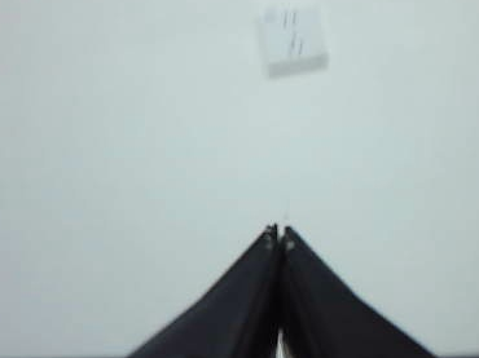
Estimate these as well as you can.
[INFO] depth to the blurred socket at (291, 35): 82.3 cm
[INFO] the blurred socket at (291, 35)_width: 9.1 cm
